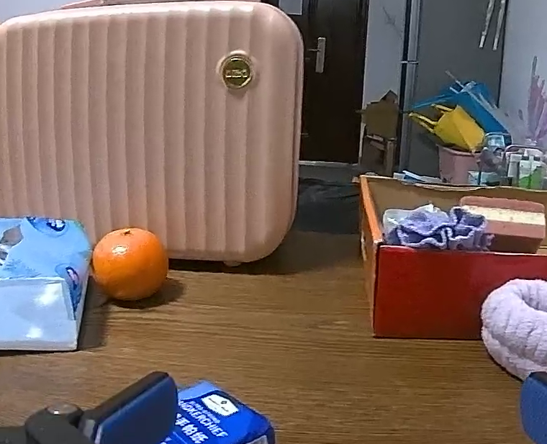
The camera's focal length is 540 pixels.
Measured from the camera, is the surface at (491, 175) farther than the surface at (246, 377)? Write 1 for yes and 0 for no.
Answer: 1
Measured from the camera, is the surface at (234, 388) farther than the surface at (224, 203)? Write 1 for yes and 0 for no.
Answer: 0
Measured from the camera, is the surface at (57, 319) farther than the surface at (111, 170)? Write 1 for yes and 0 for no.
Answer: 0
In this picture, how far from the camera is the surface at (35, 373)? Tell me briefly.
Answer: Approximately 32.0 cm.
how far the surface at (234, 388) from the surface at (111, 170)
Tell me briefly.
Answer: Somewhere around 24.1 cm.
